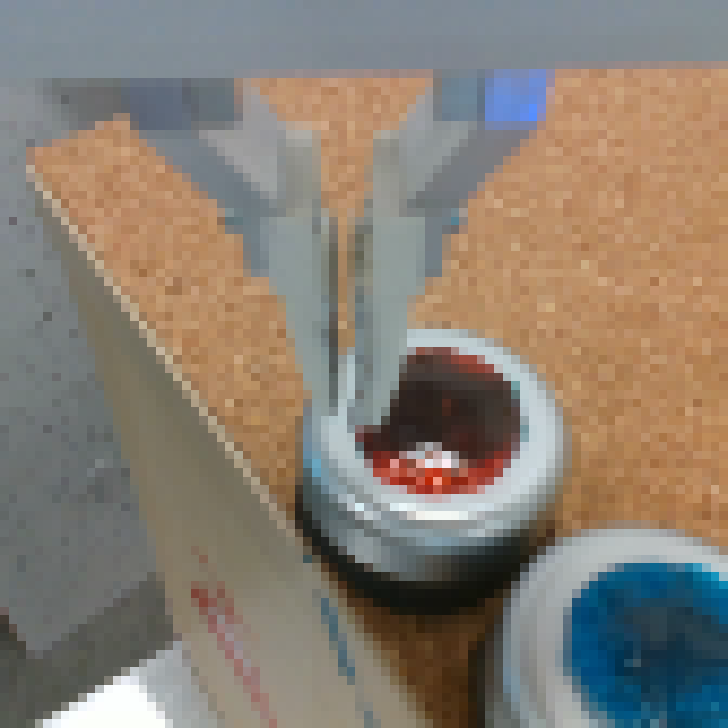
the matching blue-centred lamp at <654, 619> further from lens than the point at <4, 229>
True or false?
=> false
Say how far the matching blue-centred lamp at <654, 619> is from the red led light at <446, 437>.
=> 6.0 centimeters
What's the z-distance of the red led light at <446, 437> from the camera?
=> 21.3 centimeters
